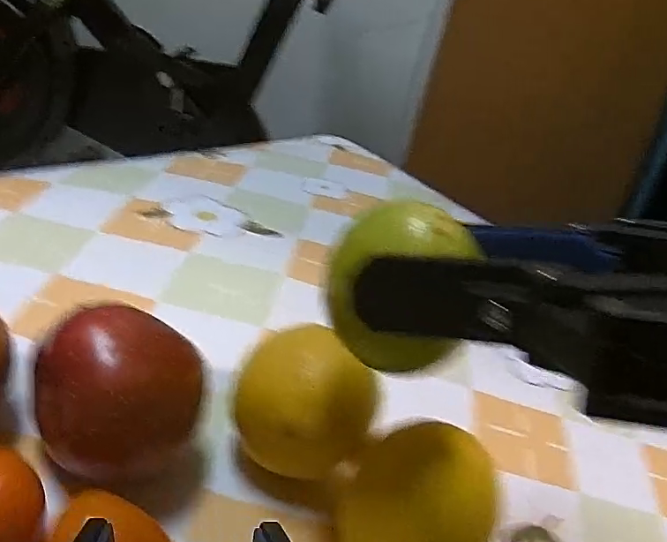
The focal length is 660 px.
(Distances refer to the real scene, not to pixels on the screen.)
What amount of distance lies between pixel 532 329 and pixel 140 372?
11.8 centimetres

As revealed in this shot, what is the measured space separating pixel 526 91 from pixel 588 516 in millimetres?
669

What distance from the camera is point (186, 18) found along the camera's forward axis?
136.6 cm

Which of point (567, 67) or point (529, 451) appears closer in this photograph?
point (529, 451)

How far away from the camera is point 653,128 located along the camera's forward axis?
32.10 inches

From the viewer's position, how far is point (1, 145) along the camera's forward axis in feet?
4.056

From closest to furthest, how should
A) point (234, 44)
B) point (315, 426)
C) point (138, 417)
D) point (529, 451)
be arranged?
point (138, 417)
point (315, 426)
point (529, 451)
point (234, 44)

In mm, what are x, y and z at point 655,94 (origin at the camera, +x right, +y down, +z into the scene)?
(443, -248, 796)

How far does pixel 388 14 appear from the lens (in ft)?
4.387

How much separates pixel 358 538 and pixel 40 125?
1.248m

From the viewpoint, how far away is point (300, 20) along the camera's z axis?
1366 mm

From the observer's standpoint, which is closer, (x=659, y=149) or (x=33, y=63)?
(x=659, y=149)

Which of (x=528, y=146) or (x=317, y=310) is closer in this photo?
(x=317, y=310)

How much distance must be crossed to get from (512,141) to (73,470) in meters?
0.778

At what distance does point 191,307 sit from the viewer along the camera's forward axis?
0.320 m

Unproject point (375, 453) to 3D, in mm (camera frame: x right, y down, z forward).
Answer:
(15, 58, 207)

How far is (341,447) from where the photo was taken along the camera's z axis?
0.716 feet

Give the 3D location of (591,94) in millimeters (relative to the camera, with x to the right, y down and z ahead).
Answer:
(351, -240, 814)

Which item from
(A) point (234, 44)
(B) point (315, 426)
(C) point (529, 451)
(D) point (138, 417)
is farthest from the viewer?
(A) point (234, 44)

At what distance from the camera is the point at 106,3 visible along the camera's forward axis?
1.117m

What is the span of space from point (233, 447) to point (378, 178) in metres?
0.360

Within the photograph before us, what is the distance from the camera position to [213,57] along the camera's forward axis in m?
1.392

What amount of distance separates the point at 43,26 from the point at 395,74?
2.391 feet
